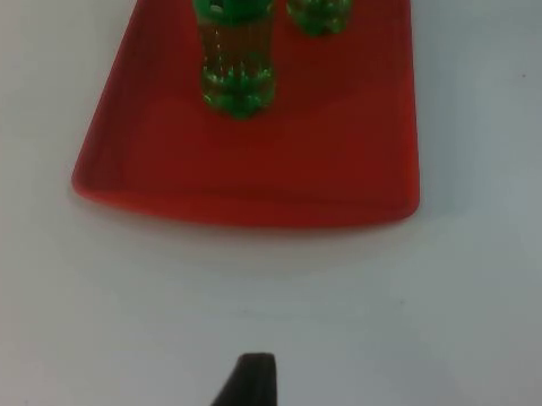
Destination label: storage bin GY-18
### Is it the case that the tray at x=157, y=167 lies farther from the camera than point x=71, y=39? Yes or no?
No

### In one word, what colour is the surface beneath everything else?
White

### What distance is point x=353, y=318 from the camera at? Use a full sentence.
Point x=353, y=318 has a depth from the camera of 45cm.

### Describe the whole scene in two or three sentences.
A red tray with rounded corners sits on a plain, pale surface, and two translucent green objects that look like bottles are on it, both cut off by the top of the view. A dark, blurry shape, probably part of the gripper, pokes in at the bottom edge.

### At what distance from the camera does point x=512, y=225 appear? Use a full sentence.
From the lens, point x=512, y=225 is about 50cm away.

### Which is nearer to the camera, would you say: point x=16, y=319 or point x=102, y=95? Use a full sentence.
The nearer to the camera, of point x=16, y=319 and point x=102, y=95, is point x=16, y=319.

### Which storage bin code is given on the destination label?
The destination label gives storage bin GY-18.

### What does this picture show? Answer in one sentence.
It shows a close view from above of translucent green bottle-like objects on a red tray.

